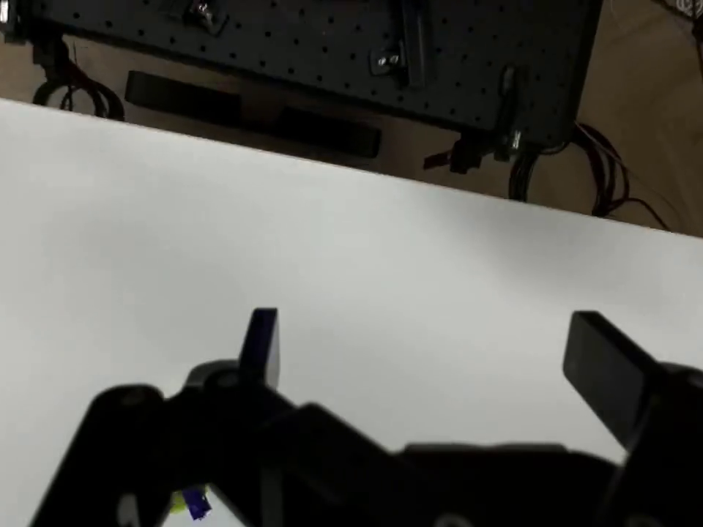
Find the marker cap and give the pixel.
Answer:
[196,503]

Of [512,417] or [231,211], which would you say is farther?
[512,417]

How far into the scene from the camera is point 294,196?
0.594 metres

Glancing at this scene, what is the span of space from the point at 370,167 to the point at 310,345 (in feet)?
2.534

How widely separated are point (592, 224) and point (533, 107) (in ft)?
0.578

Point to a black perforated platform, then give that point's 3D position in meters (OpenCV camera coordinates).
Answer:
(308, 50), at (-0.043, -0.212, 0.535)

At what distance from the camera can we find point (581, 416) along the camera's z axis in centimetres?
70.1

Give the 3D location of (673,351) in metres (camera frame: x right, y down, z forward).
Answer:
(0.417, 0.115, 0.721)

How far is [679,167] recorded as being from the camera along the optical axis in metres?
1.515

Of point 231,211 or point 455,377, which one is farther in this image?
point 455,377

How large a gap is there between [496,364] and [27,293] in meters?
0.539

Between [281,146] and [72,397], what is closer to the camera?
[72,397]

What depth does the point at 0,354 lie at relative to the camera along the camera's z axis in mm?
547

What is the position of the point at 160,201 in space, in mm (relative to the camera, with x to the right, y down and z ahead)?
(-204, -66, 563)

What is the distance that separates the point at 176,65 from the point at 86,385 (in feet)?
2.840

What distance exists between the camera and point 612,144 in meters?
1.469

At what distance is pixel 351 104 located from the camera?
57.0 centimetres

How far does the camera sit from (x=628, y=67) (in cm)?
146.4

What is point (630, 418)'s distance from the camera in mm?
132
